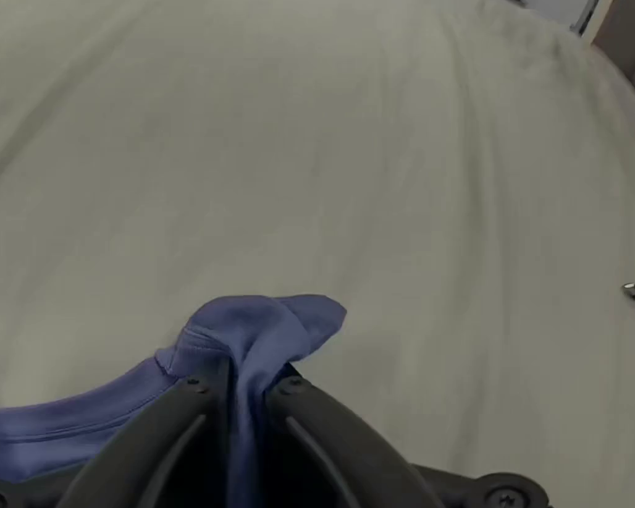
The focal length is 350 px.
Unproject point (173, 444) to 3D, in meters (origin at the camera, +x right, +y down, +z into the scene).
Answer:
(-0.030, 0.045, 0.069)

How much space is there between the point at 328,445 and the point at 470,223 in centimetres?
18.3

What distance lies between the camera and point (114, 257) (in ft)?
0.52

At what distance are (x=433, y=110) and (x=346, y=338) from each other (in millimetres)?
202

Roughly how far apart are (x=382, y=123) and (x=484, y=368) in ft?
0.57

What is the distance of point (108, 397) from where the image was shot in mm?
113

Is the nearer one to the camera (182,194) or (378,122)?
(182,194)

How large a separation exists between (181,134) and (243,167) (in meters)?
0.05

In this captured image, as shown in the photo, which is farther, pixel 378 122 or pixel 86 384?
pixel 378 122

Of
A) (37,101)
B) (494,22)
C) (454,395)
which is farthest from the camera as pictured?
(494,22)

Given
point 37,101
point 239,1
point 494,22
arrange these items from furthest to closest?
point 494,22 > point 239,1 > point 37,101

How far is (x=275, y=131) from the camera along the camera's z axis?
218mm

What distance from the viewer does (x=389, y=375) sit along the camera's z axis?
6.46 inches

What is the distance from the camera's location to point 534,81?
35.3cm

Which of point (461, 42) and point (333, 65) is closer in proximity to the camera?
point (333, 65)

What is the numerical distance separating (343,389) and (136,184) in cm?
15.5

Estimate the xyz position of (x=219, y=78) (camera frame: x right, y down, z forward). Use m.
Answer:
(-0.070, -0.132, 0.233)

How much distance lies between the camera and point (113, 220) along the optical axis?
0.17 m

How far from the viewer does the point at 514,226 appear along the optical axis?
22.7 centimetres

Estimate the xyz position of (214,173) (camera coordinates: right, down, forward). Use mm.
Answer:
(-59, -46, 193)

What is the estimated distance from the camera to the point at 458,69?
314mm

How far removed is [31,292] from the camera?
13.7 centimetres

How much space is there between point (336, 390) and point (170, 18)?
34.6 centimetres
